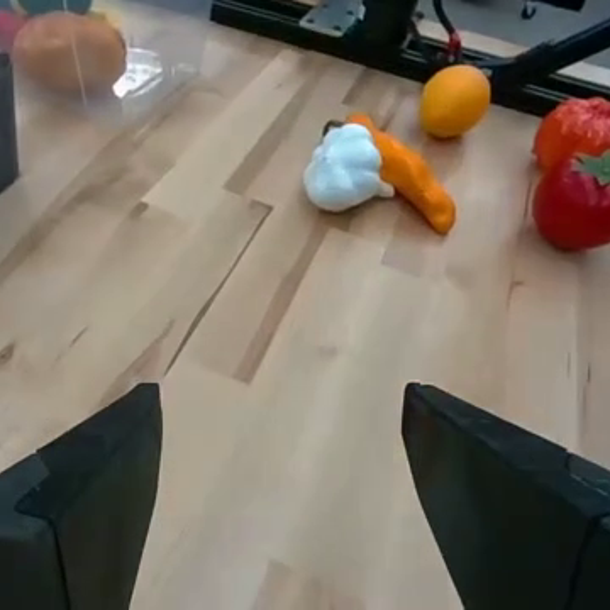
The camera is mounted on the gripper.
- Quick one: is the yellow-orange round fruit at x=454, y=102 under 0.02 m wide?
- No
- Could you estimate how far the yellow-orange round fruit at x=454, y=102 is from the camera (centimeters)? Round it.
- 47 cm
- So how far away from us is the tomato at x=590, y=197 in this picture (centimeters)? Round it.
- 37 cm
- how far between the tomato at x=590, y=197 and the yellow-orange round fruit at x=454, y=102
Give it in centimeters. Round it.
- 15 cm
